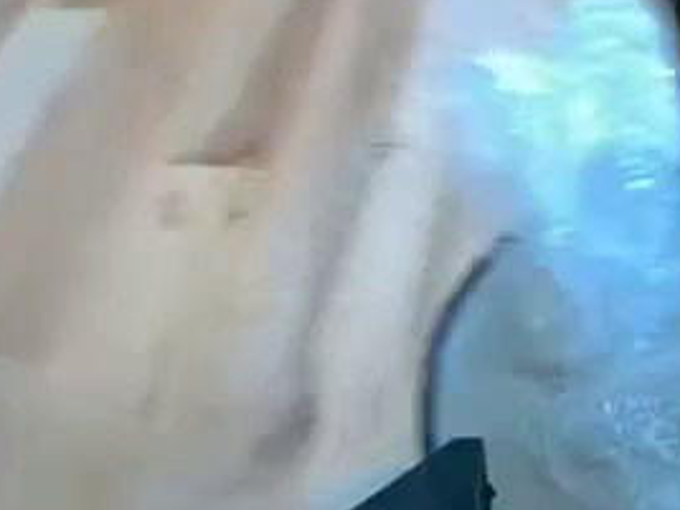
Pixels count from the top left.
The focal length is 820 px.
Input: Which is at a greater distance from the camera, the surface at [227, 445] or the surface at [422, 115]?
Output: The surface at [422, 115].
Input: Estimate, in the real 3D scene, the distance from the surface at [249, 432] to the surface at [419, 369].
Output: 5.2cm.
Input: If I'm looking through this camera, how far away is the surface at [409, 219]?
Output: 28.0cm.
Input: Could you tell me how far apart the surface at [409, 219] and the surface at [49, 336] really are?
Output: 11.9cm.
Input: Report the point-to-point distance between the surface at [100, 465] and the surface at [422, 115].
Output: 16.0cm.
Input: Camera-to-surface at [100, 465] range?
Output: 24.9cm.
